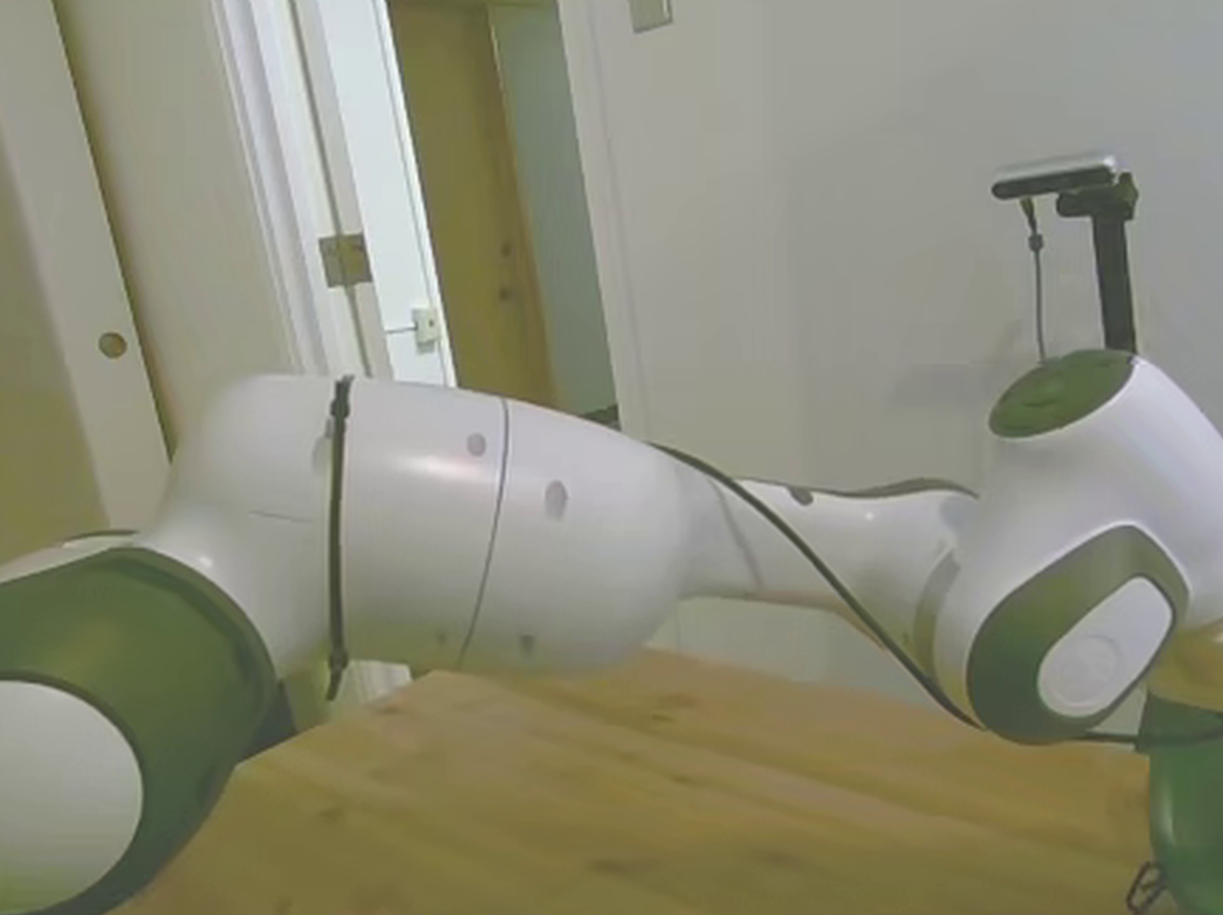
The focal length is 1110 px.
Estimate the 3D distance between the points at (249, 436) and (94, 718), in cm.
10.7
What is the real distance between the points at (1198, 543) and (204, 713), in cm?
40.2
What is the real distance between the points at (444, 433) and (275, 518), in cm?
6.4
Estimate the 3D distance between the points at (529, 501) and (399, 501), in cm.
4.4
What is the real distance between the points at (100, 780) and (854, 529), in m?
0.366
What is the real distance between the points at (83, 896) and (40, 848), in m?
0.023
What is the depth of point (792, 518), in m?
0.554
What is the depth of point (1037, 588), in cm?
46.8
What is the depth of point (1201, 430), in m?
0.483
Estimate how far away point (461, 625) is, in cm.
39.6
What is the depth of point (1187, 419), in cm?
47.9
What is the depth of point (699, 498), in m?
0.504
